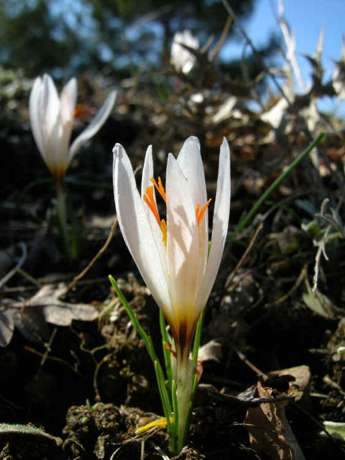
Which sits in front relative to the camera, the flower stem @ (183, 397) or the green plant stem @ (277, 184)? Reply in plain English. The flower stem is closer to the camera.
Which is farther away in this picture, the dead twig @ (93, 260) or the white petal @ (217, 226)? Reply in plain English. I think the dead twig.
what is distance of the spot at pixel (134, 199) to the camera
Reply in plain English. It's about 113 mm away.
